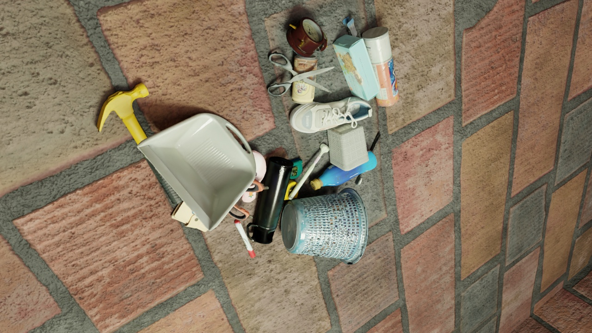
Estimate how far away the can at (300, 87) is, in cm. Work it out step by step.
Edges: (305, 57), (301, 103)
True size across the line of sight ≈ 11.9 cm
Size in pixels = √((305 − 301)² + (103 − 57)²) = 46 px
Focal length ≈ 420 px
Depth = focal length × true size / size in pixels = 420 × 11.9 / 46 = 108.7 cm
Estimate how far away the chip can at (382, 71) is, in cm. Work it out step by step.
Edges: (374, 27), (390, 106)
True size across the line of sight ≈ 22.6 cm
Size in pixels = √((390 − 374)² + (106 − 27)²) = 81 px
Depth = focal length × true size / size in pixels = 420 × 22.6 / 81 = 117.2 cm
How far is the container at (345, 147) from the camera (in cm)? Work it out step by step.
Edges: (347, 123), (347, 170)
True size across the line of sight ≈ 13.6 cm
Size in pixels = 170 − 123 = 47 px
Depth = focal length × true size / size in pixels = 420 × 13.6 / 47 = 121.5 cm
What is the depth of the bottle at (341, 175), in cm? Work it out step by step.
Edges: (310, 184), (376, 159)
True size across the line of sight ≈ 21.2 cm
Size in pixels = √((376 − 310)² + (184 − 159)²) = 71 px
Depth = focal length × true size / size in pixels = 420 × 21.2 / 71 = 125.4 cm
